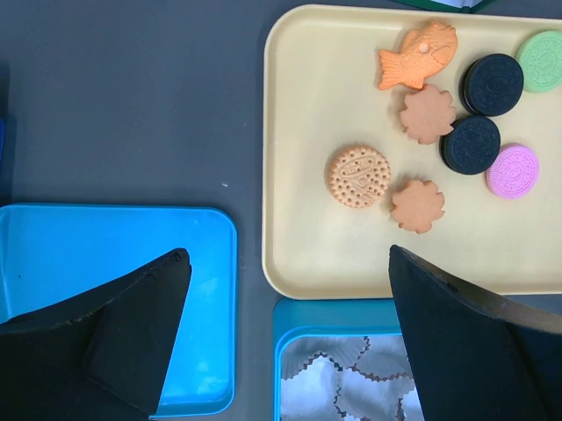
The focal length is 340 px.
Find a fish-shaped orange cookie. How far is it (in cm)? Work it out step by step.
Pixel: (428, 50)
Endpoints: (404, 38), (428, 76)
Apparent size = √((428 - 404)² + (76 - 38)²) = 45 px
True size ≈ 3.2 cm
Depth = focal length · true size / apparent size = 340 · 3.2 / 45 = 24.2 cm
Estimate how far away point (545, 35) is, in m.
0.255
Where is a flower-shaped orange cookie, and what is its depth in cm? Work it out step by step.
Pixel: (418, 203)
Endpoints: (417, 180), (417, 232)
Apparent size = 232 - 180 = 52 px
True size ≈ 4.2 cm
Depth = focal length · true size / apparent size = 340 · 4.2 / 52 = 27.5 cm
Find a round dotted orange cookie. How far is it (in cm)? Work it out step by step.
Pixel: (360, 170)
Endpoints: (327, 176), (390, 176)
Apparent size = 390 - 327 = 63 px
True size ≈ 4.9 cm
Depth = focal length · true size / apparent size = 340 · 4.9 / 63 = 26.4 cm
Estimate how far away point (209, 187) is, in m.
0.268
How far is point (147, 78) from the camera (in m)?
0.248
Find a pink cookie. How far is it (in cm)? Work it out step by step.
Pixel: (512, 175)
Endpoints: (498, 196), (529, 149)
Apparent size = √((529 - 498)² + (196 - 149)²) = 56 px
True size ≈ 4.5 cm
Depth = focal length · true size / apparent size = 340 · 4.5 / 56 = 27.3 cm
